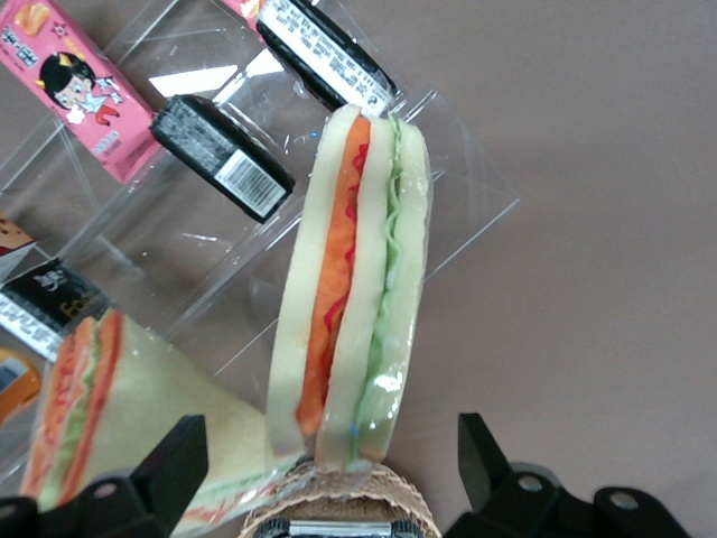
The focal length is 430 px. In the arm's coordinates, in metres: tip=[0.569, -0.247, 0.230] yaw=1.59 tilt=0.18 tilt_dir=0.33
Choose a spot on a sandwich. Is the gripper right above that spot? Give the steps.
Sandwich: at (353, 291)
Going straight down, the gripper lands at: (336, 417)
Gap right in the image ≈ 0.008 m
Gap up in the image ≈ 0.040 m
Image right, in the arm's axes = (cos(yaw), sin(yaw)) = (cos(1.59), sin(1.59)) = (-0.019, 1.000)
Image up, in the arm's axes = (-sin(yaw), cos(yaw)) = (-1.000, -0.019)
Move = gap right × image right + gap up × image up = 0.008 × (-0.019, 1.000) + 0.040 × (-1.000, -0.019) = (-0.040, 0.007) m
Target = tip + move = (0.569, -0.247) + (-0.040, 0.007) = (0.529, -0.240) m
Distance to move = √((-0.040)² + 0.007²) = 0.041 m
Lined up (within 0.02 m)? 0.041 ≥ 0.02, so no
